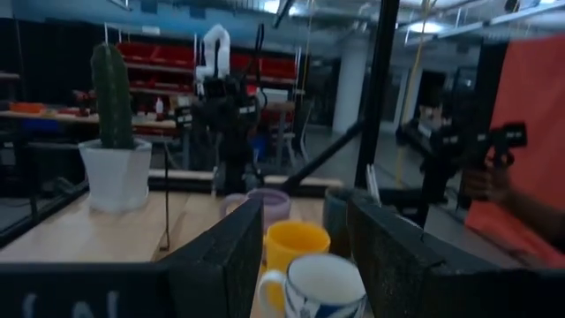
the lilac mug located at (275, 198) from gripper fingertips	0.40 m
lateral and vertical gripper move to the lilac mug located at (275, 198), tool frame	0.03 m to the left / 0.18 m down
